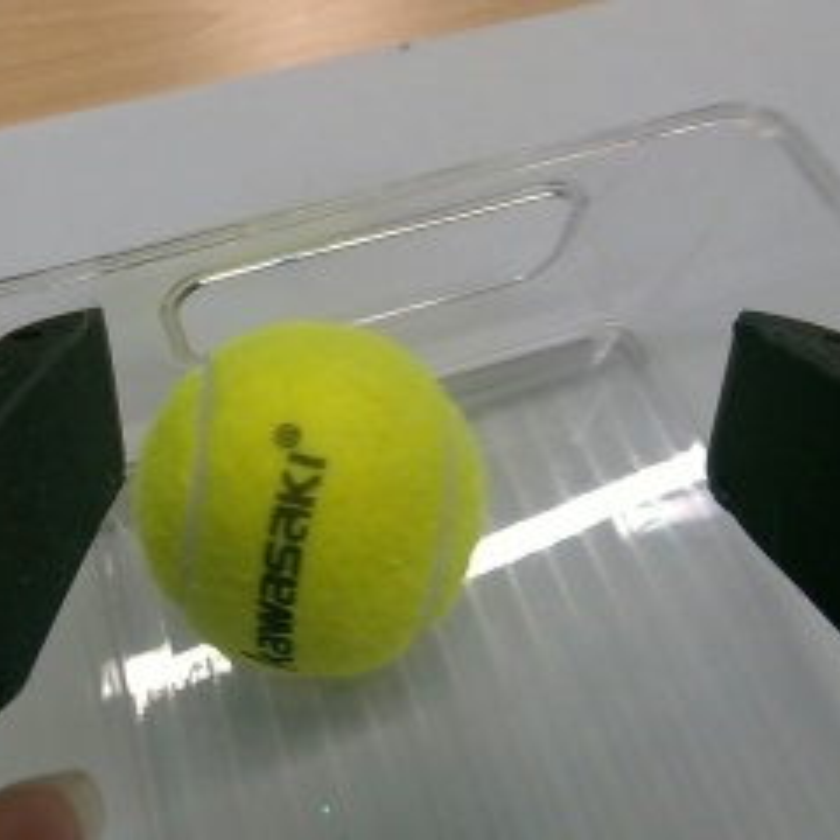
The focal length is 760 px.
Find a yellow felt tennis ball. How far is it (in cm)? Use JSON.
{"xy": [309, 481], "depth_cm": 11.6}
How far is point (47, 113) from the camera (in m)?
0.274
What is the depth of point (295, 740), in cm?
15.5
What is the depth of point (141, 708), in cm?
15.6
